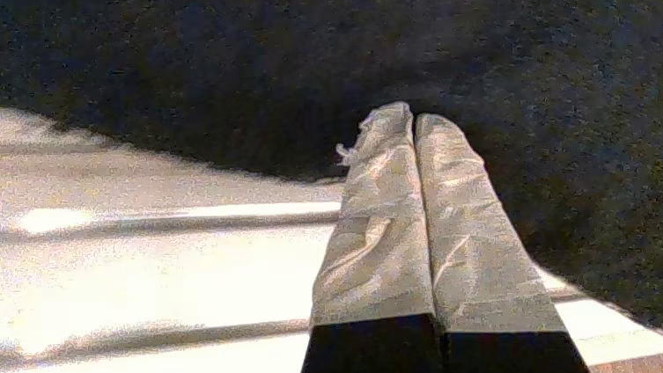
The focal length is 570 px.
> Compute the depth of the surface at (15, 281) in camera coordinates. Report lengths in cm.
Maybe 21.1 centimetres.
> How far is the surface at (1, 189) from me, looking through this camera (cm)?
Around 21.4 centimetres.
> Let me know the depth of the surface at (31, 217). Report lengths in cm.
Around 21.7 centimetres.
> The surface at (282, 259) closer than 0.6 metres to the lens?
yes
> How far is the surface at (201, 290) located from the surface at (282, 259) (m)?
It comes to 0.034 metres.
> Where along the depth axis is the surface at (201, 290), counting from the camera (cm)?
Looks like 22.8 centimetres.
